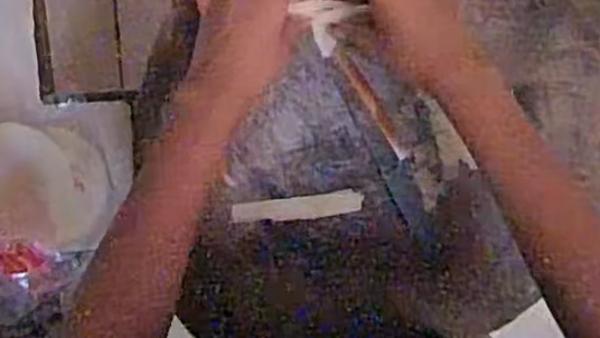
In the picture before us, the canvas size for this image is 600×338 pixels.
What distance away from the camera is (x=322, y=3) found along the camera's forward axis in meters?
0.593

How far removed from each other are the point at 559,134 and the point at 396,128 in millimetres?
121

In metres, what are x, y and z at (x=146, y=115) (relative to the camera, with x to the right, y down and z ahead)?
(-0.122, -0.042, 0.607)

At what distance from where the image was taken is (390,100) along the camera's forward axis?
0.596 meters

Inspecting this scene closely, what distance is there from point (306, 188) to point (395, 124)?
84 millimetres

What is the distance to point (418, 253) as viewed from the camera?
59.7 centimetres

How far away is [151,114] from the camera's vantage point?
1.972 ft

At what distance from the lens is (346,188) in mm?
605

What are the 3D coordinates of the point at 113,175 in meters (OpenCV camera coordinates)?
(-0.157, 0.005, 0.644)

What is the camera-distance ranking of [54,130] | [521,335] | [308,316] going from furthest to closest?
[521,335] → [54,130] → [308,316]

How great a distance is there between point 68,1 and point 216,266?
312 millimetres

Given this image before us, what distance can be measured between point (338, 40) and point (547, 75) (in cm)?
15.9

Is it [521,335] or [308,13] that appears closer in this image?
[308,13]

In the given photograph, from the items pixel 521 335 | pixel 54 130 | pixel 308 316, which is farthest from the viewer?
pixel 521 335

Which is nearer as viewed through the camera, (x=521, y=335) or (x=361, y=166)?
(x=361, y=166)

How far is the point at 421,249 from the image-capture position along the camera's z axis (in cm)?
59.7

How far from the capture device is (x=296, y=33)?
0.594 m

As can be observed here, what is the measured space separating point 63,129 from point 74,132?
0.010 metres

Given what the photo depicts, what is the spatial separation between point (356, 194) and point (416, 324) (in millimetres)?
106

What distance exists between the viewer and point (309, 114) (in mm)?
604

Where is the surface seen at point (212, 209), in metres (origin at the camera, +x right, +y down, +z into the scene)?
(-0.068, 0.032, 0.600)

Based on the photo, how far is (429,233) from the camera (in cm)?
59.8
